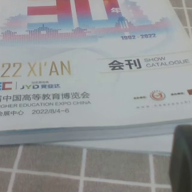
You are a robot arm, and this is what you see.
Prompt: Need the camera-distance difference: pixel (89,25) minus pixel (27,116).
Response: 8.8 centimeters

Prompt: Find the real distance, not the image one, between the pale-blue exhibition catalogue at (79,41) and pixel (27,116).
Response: 10.2 centimeters

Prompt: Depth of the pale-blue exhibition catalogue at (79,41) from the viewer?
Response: 33.4 centimeters

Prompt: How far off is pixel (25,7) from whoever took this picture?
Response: 37.4 centimeters

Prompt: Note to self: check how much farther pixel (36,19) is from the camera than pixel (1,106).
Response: 8.7 centimeters

